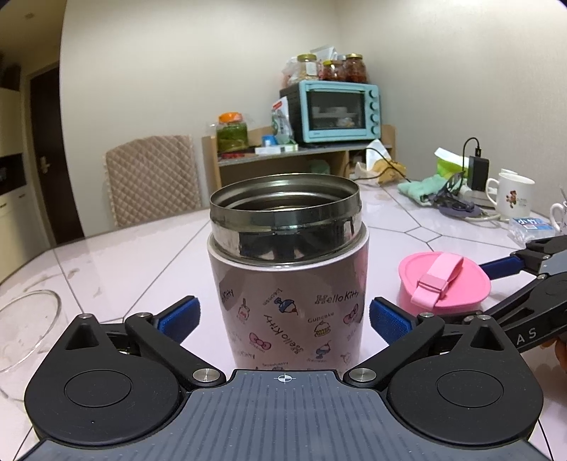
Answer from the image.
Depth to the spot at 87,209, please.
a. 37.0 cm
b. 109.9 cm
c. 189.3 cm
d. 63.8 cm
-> b. 109.9 cm
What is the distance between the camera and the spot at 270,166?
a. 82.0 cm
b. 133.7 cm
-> b. 133.7 cm
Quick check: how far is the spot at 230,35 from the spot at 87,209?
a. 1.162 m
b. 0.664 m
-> a. 1.162 m
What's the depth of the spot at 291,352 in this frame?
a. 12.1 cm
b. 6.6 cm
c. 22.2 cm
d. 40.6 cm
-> a. 12.1 cm
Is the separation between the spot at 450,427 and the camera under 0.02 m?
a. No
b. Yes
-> a. No
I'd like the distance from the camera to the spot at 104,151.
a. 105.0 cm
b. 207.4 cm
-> a. 105.0 cm
